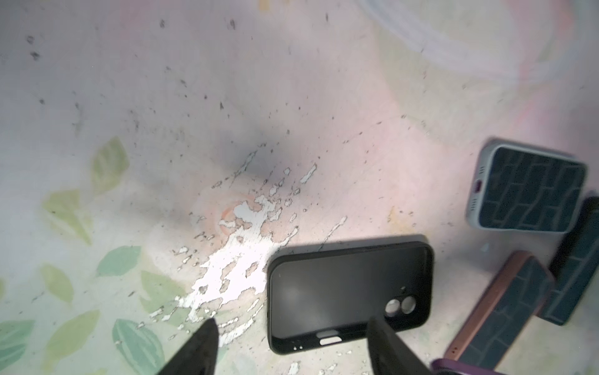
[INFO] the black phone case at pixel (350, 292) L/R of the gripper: Right.
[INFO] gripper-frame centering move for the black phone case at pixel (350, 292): Right 0.053 m, down 0.057 m.
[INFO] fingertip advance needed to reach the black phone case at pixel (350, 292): 0.069 m.
